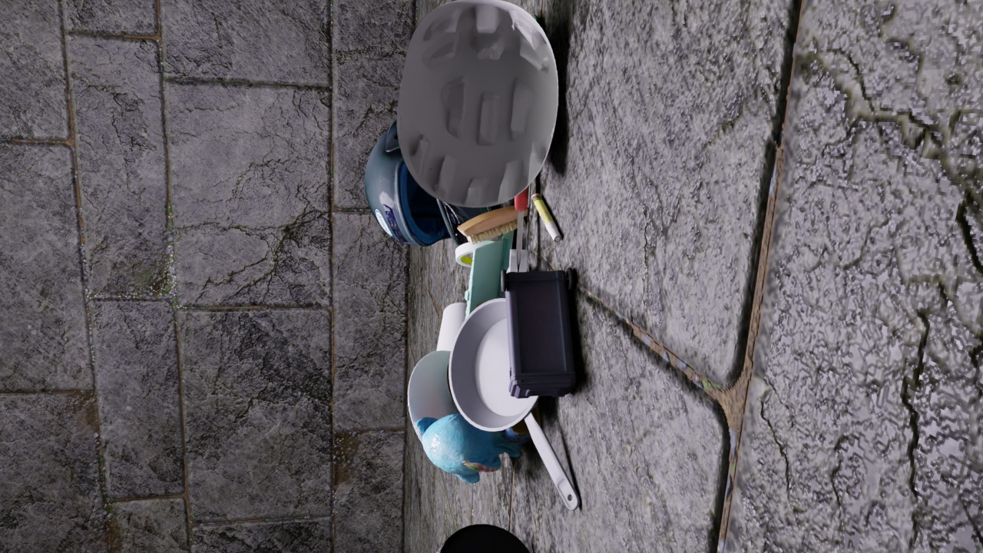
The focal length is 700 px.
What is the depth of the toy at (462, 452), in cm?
115.2
